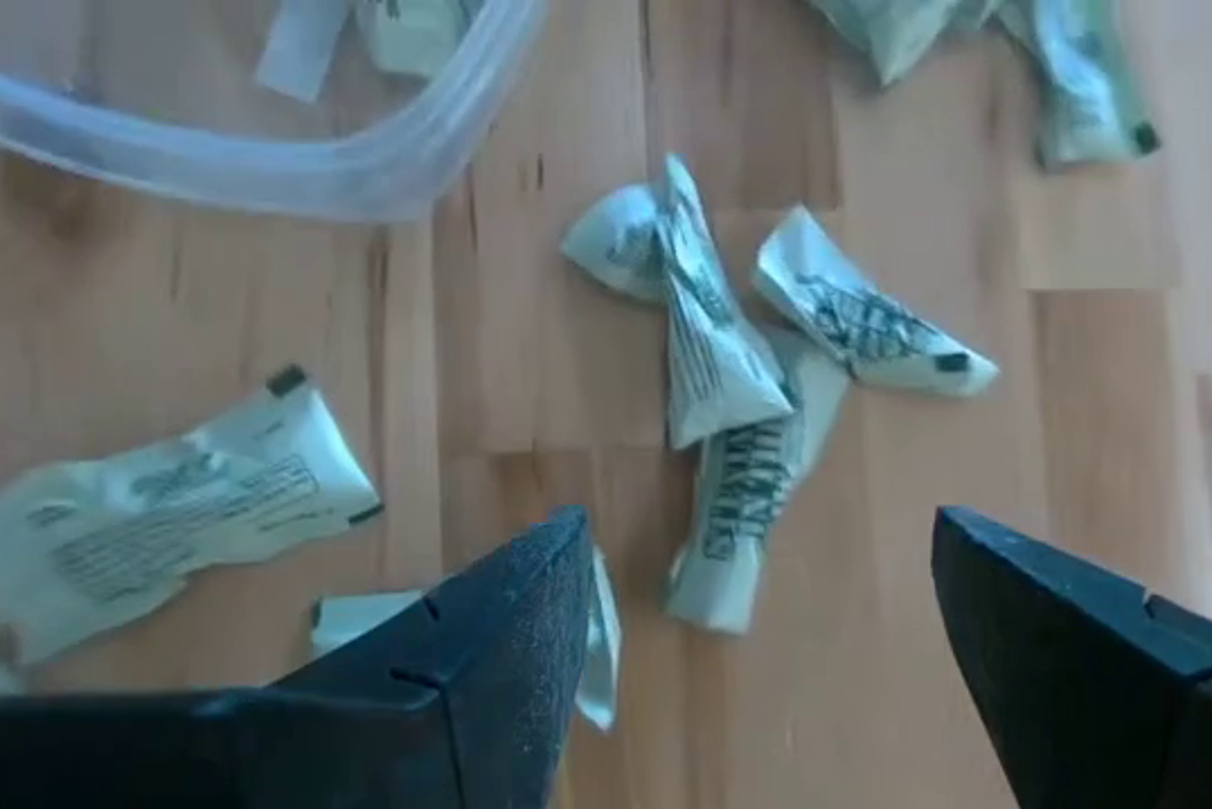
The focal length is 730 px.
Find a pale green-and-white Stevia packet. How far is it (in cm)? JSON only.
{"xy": [760, 458], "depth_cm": 14.5}
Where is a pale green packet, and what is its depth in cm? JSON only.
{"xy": [1093, 131], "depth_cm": 17.2}
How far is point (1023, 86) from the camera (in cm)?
17.7
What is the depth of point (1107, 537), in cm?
16.8
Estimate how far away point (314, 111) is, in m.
0.143
